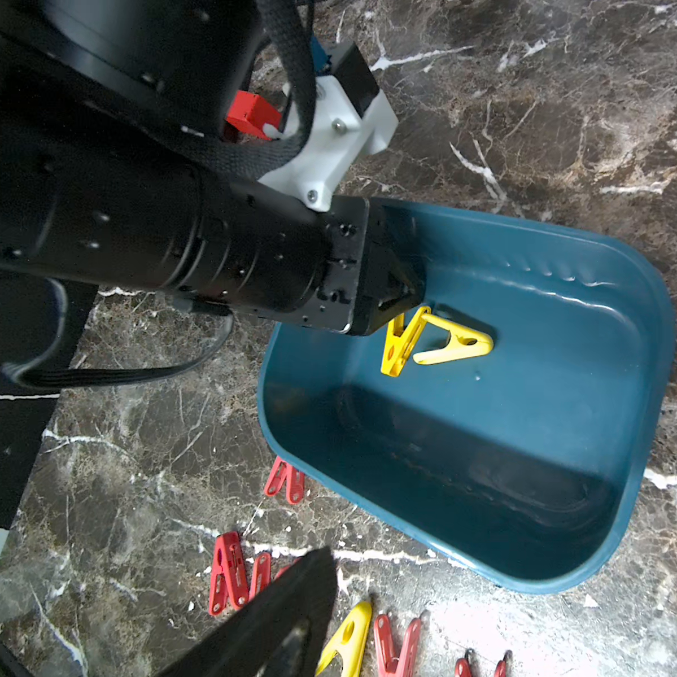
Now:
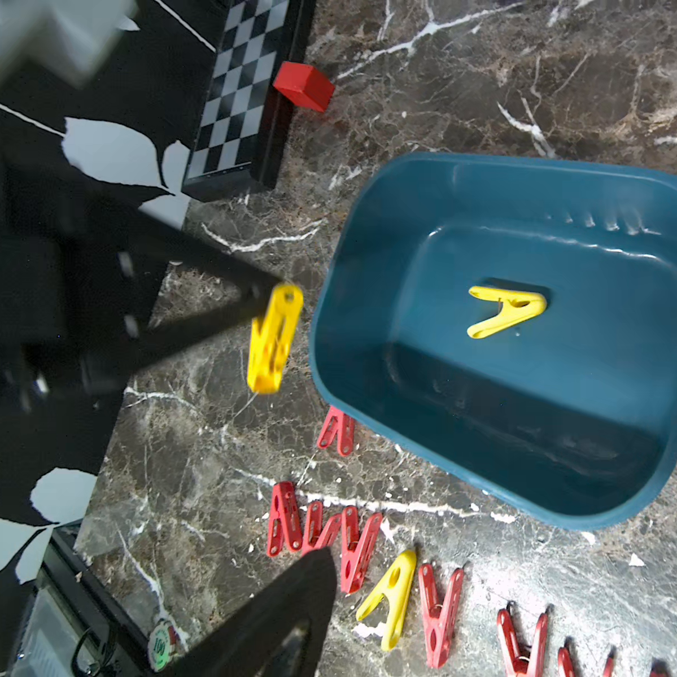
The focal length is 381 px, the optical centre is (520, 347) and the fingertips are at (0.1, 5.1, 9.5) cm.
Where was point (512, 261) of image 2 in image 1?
[467, 298]
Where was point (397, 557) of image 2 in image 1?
[352, 609]
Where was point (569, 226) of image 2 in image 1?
[526, 273]
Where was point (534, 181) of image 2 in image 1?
[491, 234]
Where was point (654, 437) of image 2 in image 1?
[611, 484]
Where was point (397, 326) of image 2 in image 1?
[353, 366]
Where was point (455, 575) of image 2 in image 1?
[412, 625]
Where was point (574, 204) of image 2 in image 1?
[531, 256]
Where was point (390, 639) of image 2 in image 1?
out of view
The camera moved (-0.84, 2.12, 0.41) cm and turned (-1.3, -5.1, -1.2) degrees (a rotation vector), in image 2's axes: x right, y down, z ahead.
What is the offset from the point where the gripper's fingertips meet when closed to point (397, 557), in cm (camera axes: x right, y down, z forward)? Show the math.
Match in image 1: (352, 609)
Lens distortion: small, but non-square pixels can throw off triangulation
Estimated depth ≈ 26.9 cm
Right of the camera ≈ -8.7 cm
Down from the camera ≈ 13.8 cm
Offset = (right, down, depth) − fingertips = (-8.7, 13.8, 26.9) − (0.1, 5.1, 9.5) = (-8.8, 8.7, 17.4) cm
Would closing now pinch that exact spot? no
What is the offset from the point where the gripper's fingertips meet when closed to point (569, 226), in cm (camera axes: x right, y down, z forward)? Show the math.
Match in image 1: (526, 273)
Lens distortion: small, but non-square pixels can throw off triangulation
Estimated depth ≈ 25.6 cm
Right of the camera ≈ 3.3 cm
Down from the camera ≈ -7.6 cm
Offset = (right, down, depth) − fingertips = (3.3, -7.6, 25.6) − (0.1, 5.1, 9.5) = (3.2, -12.7, 16.1) cm
Would closing now pinch that exact spot? no
